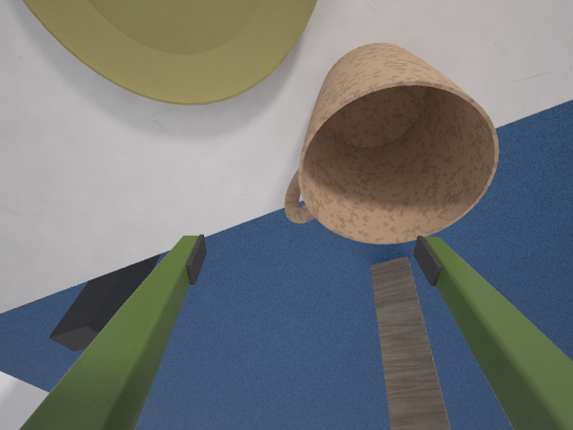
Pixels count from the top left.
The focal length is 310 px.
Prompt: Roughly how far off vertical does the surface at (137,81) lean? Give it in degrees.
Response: 62 degrees

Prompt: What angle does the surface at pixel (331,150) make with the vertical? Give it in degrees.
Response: 6 degrees

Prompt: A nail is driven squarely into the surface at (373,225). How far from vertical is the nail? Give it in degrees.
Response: 87 degrees

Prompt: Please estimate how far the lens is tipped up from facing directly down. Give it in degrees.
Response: 41 degrees

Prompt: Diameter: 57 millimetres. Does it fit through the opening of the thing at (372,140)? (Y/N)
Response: Y

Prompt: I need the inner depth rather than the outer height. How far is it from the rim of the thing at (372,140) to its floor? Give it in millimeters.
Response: 94 millimetres

